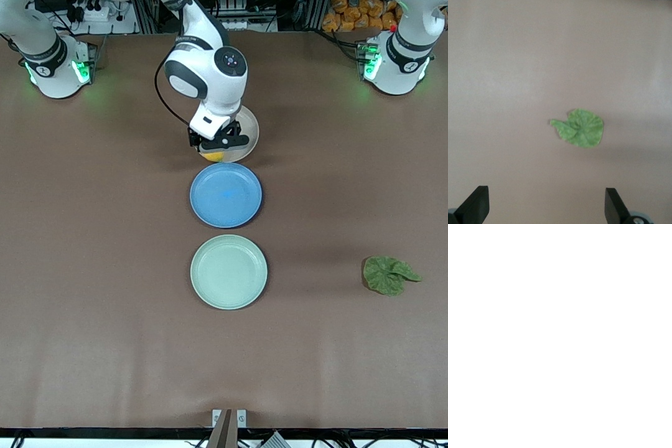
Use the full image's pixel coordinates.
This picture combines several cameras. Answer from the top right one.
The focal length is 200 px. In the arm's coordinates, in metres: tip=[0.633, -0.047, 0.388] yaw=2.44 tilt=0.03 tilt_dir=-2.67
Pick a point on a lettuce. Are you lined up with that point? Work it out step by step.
Lettuce: at (579, 128)
Going straight down, the gripper lands at: (554, 136)
Gap right in the picture ≈ 0.070 m
Gap up in the picture ≈ 0.021 m
Picture right, in the arm's axes = (cos(yaw), sin(yaw)) = (cos(2.44), sin(2.44)) = (-0.764, 0.645)
Picture up, in the arm's axes = (-sin(yaw), cos(yaw)) = (-0.645, -0.764)
Move = gap right · picture right + gap up · picture up = 0.070 · (-0.764, 0.645) + 0.021 · (-0.645, -0.764) = (-0.067, 0.029) m
Target = tip + move = (0.633, -0.047) + (-0.067, 0.029) = (0.566, -0.018) m
Length of the move = √((-0.067)² + 0.029²) = 0.073 m
Lined up (within 0.02 m)? 0.073 ≥ 0.02, so no
